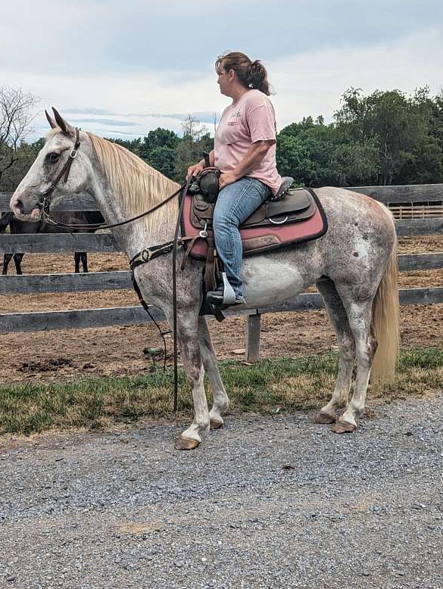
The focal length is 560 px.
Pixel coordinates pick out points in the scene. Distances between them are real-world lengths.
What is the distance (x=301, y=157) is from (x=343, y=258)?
5845cm

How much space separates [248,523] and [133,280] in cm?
211

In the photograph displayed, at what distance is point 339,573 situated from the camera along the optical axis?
2.64 meters

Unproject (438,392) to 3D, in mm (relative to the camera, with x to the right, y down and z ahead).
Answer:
(2044, 926, 5281)

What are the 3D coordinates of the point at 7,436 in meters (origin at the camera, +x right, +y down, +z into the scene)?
(-1.68, 1.11, 4.37)

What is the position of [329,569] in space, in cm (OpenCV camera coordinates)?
(51, 131, 266)

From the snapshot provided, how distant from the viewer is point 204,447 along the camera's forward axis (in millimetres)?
4190

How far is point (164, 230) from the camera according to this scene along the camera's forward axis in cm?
431

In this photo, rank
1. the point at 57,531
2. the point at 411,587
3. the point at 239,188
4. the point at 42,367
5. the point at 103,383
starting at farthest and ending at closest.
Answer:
the point at 42,367 → the point at 103,383 → the point at 239,188 → the point at 57,531 → the point at 411,587

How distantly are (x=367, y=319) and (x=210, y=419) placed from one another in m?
1.53

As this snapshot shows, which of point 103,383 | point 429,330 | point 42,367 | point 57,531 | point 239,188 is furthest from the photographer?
point 429,330

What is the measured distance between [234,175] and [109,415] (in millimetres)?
2275

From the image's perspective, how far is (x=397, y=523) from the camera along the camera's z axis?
308 cm

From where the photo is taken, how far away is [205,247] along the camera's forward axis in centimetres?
414

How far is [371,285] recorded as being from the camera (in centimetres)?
457

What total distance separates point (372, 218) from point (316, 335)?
339cm

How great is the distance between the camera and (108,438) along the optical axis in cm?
433

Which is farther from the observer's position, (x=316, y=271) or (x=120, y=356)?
(x=120, y=356)

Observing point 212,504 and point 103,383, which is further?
point 103,383

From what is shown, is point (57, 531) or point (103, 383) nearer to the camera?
point (57, 531)

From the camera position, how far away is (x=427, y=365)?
5973mm

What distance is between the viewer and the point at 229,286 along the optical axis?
404cm

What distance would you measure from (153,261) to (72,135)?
1107 millimetres
